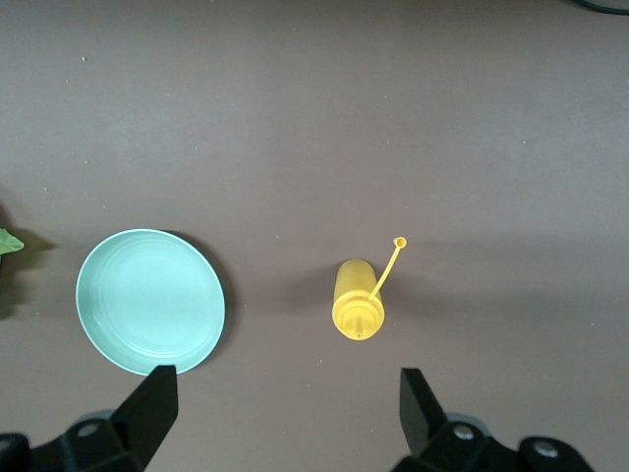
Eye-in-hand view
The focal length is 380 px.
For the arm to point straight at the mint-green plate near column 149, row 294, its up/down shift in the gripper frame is 5.5 centimeters down.
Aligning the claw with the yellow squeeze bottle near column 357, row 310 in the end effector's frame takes 4.8 centimeters to the right and 2.5 centimeters down.
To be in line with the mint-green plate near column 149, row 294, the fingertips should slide 20.9 centimeters to the left.
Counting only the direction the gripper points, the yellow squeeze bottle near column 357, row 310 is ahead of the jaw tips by 17.3 centimeters.
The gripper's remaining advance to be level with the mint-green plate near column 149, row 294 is 34.0 centimeters.
